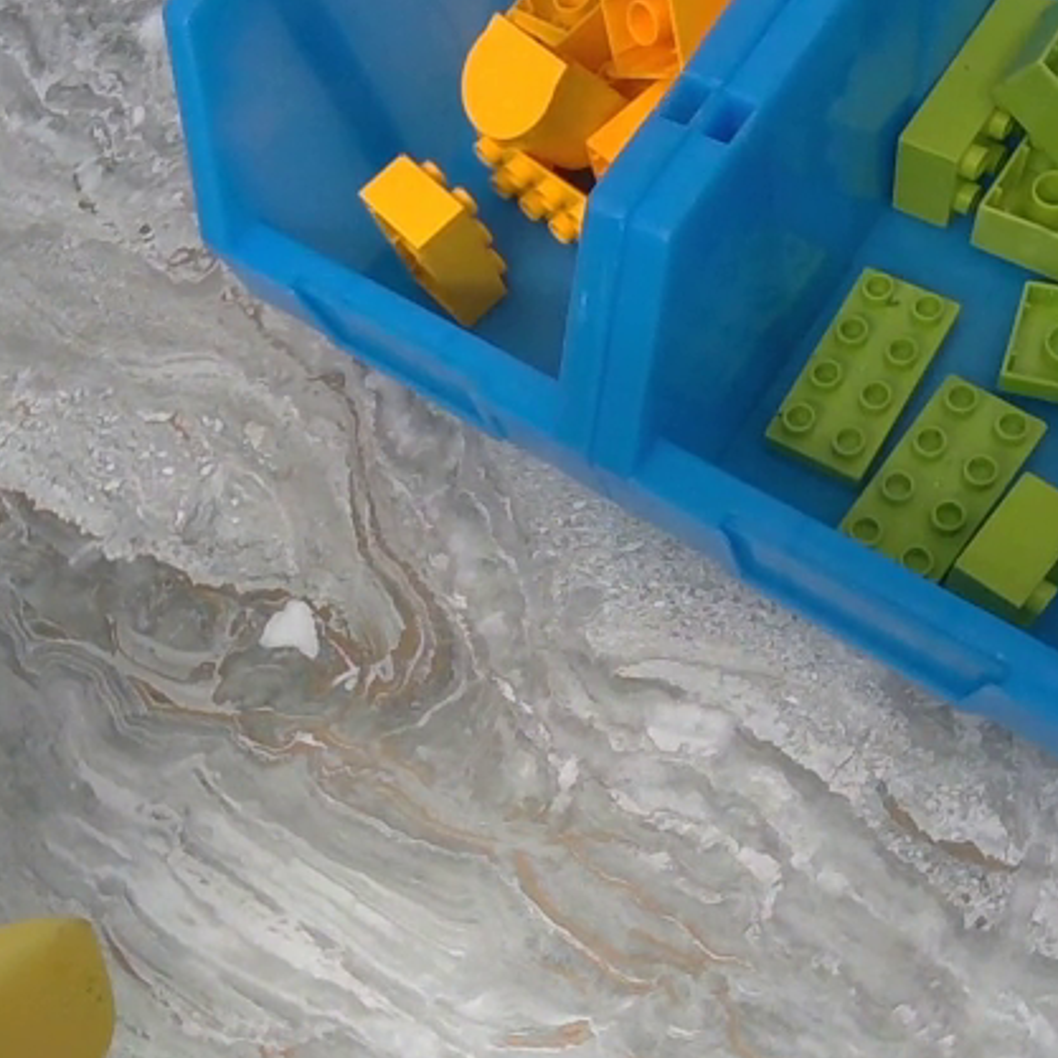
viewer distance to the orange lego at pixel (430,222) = 29.8 cm
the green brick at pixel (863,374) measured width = 3.1 cm
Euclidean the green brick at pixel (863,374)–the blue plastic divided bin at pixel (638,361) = 9.6 cm
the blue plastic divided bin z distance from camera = 23.0 cm
